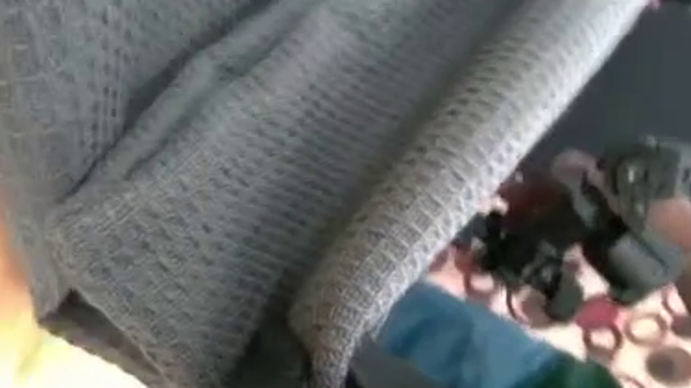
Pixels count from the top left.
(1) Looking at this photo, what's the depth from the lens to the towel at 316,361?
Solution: 3.5 inches.
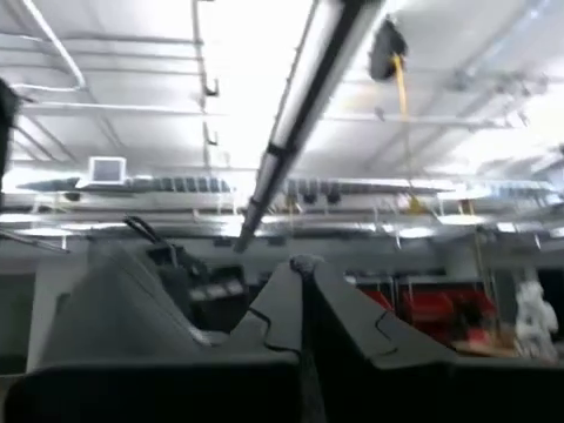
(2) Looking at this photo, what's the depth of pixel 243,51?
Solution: 105.3 inches.
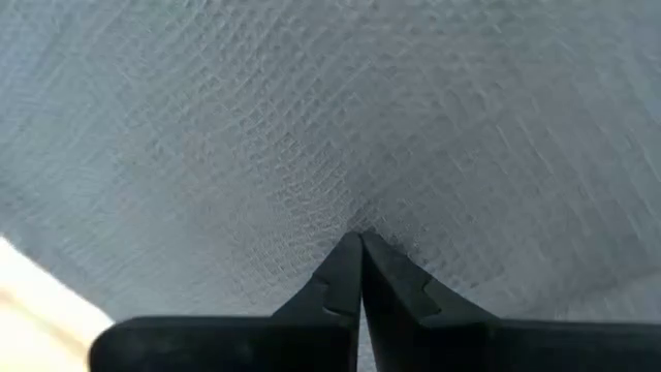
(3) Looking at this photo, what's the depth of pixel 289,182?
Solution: 4.0 inches.
